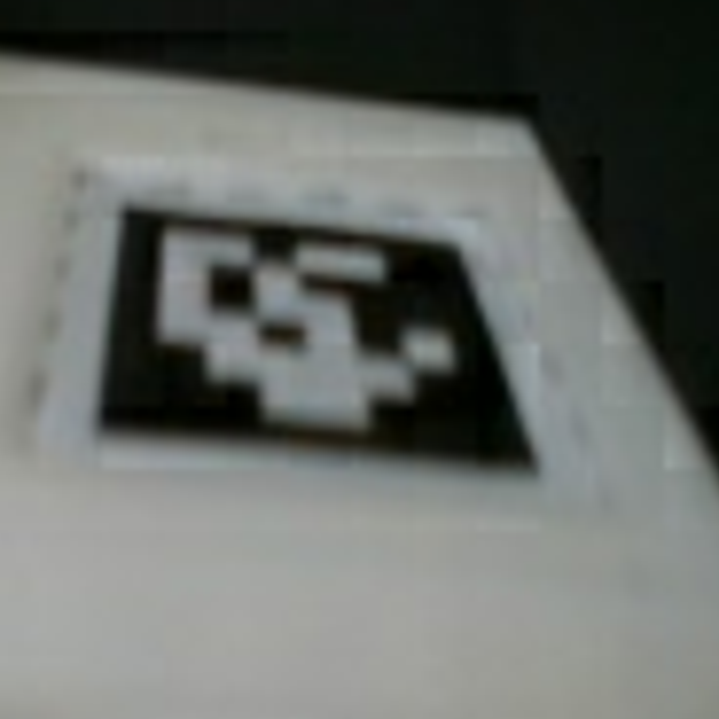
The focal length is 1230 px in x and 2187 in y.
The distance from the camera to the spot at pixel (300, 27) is 8.8 centimeters.
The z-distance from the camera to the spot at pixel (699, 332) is 9.6 centimeters.
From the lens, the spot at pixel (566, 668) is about 4.9 centimeters away.
